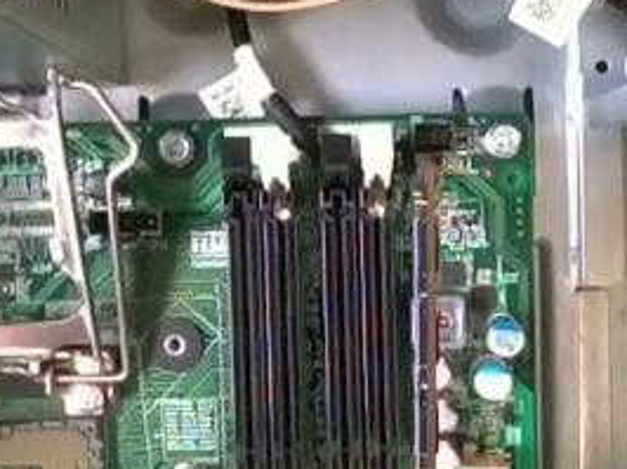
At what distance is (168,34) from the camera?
216 millimetres

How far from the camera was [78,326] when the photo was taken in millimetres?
203

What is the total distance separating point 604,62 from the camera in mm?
208

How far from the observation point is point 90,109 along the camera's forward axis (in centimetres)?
21.1

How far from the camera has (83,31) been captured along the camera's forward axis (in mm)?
186

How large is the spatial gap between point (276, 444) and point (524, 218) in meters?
0.074

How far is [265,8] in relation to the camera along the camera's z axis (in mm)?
205

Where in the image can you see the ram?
(427, 331)

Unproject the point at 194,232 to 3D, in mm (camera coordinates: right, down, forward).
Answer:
(-26, -1, 208)

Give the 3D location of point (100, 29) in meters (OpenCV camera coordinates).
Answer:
(-0.044, -0.043, 0.198)

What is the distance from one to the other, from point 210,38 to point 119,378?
0.079 meters

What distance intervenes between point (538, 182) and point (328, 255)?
0.174 feet

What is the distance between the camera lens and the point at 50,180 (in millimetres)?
190

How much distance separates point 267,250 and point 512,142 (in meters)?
0.059

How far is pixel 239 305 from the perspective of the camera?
0.204 metres
